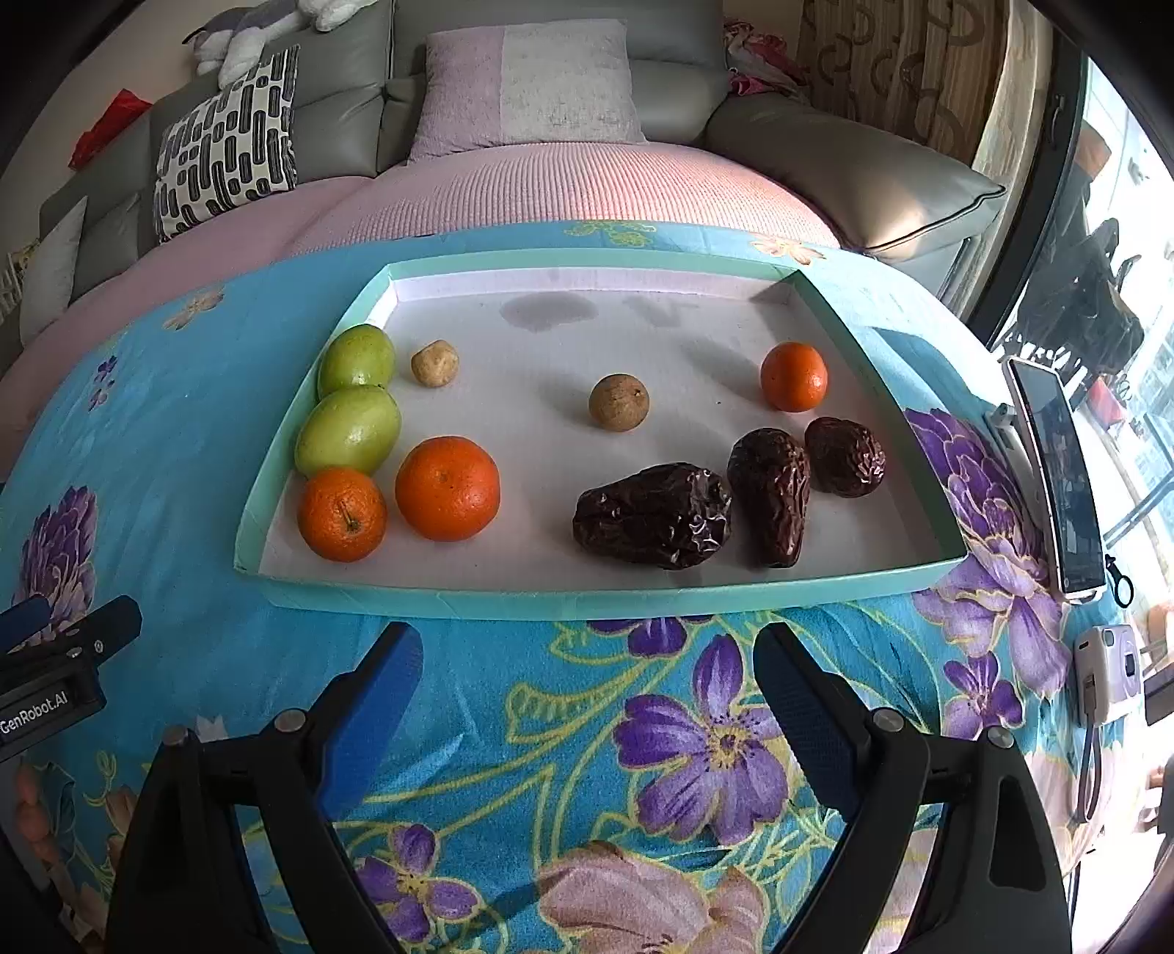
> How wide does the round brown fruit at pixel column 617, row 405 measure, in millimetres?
25 millimetres.
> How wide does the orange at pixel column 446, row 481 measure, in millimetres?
37 millimetres.
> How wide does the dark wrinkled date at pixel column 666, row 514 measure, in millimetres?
33 millimetres.
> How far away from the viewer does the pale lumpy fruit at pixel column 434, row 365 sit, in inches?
8 inches.
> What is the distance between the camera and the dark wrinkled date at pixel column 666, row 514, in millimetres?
145 millimetres.
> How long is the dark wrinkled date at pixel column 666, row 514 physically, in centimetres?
5 centimetres.
